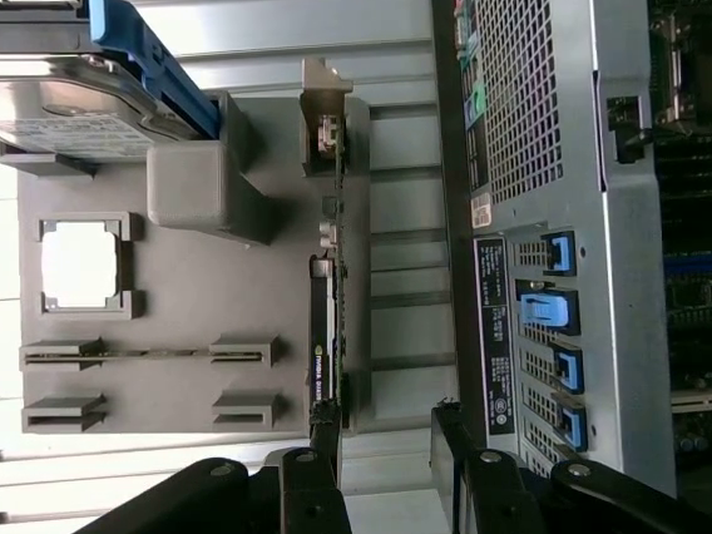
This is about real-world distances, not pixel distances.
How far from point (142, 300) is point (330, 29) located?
20.7cm

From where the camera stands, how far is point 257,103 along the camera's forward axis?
30.9 centimetres

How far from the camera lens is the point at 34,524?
317 mm

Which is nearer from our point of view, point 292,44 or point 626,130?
point 626,130

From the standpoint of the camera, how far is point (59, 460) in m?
0.32

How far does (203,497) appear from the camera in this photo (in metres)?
0.09

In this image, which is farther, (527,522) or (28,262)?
(28,262)

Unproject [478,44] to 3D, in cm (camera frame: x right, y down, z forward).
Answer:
(6.4, -11.7, 25.9)

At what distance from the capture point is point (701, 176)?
0.961 feet

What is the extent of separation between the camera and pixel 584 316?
0.530 ft

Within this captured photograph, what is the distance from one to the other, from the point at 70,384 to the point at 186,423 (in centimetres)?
7.6

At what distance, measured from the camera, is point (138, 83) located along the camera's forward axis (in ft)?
0.59

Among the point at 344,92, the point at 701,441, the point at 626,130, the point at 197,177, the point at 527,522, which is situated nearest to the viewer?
the point at 527,522

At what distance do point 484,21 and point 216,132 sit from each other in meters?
0.15

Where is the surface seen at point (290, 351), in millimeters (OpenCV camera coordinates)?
(-41, 53, 308)

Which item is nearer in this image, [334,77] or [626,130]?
[626,130]

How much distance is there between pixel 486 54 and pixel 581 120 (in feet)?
0.36

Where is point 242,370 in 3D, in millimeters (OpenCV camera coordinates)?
(-70, 64, 306)

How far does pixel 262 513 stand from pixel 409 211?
23.9 centimetres

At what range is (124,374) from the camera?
306mm

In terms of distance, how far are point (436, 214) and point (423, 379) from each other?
0.10 meters

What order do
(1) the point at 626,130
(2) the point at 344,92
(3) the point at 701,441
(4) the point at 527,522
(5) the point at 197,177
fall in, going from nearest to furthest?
(4) the point at 527,522 → (1) the point at 626,130 → (5) the point at 197,177 → (2) the point at 344,92 → (3) the point at 701,441

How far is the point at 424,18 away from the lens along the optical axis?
1.023 ft
